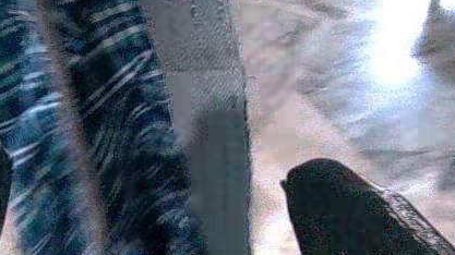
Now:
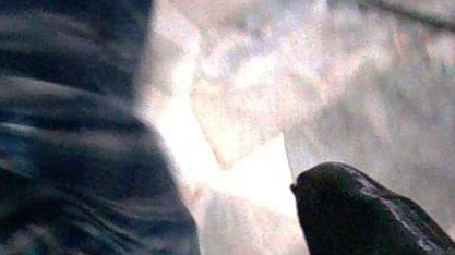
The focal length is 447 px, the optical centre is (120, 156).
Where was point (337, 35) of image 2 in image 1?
[449, 222]
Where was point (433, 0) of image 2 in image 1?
out of view
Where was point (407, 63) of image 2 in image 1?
out of view
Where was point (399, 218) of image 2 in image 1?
on the gripper
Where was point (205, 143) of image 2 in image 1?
out of view
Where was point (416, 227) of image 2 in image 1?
on the gripper
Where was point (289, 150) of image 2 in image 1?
out of view
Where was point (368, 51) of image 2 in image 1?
out of view
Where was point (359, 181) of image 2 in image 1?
on the gripper
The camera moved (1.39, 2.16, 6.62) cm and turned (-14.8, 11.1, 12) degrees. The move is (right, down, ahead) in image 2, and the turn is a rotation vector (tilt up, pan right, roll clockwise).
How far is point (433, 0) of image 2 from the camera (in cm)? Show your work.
In image 1: out of view, so can't triangulate
Depth ≈ 100.7 cm
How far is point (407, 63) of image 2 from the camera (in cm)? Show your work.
In image 1: out of view, so can't triangulate
Depth ≈ 91.9 cm
